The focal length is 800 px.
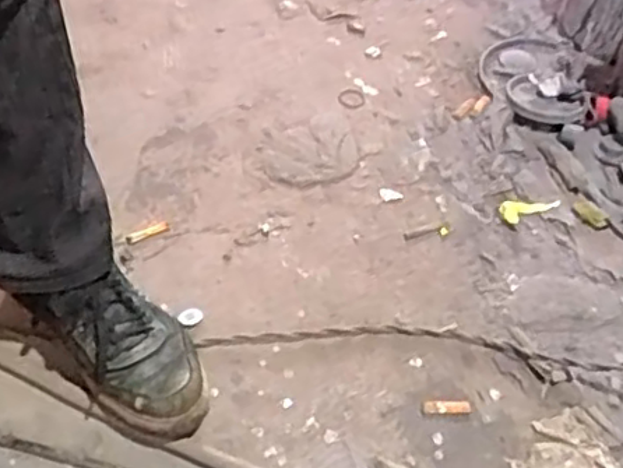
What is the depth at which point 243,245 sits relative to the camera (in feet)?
2.833

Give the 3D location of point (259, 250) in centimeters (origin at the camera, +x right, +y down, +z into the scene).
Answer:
(-5.7, 1.8, 85.9)

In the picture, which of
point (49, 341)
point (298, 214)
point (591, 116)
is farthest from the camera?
point (591, 116)

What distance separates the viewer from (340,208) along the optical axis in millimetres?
902

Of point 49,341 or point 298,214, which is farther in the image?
point 298,214

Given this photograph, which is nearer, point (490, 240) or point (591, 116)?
point (490, 240)

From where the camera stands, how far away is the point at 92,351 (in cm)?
69.9

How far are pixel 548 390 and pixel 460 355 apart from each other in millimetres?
88

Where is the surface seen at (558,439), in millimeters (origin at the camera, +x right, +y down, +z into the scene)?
(227, 190, 748)

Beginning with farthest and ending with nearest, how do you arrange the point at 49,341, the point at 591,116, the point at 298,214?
the point at 591,116
the point at 298,214
the point at 49,341

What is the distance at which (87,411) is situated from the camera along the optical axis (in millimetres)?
727

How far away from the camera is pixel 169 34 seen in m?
1.084

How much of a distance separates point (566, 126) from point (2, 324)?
680 mm

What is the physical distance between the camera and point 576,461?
735 mm

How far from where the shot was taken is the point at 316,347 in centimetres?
78.8

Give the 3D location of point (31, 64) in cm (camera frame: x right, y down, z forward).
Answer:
(-21.2, -12.7, 59.7)

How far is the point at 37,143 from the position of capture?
63.1 cm

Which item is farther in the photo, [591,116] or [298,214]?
[591,116]

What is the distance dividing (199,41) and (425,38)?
30.7cm

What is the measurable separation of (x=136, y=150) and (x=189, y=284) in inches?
8.20

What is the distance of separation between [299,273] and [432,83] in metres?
0.356

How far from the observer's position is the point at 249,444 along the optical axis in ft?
2.369

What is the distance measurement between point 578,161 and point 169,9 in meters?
0.586
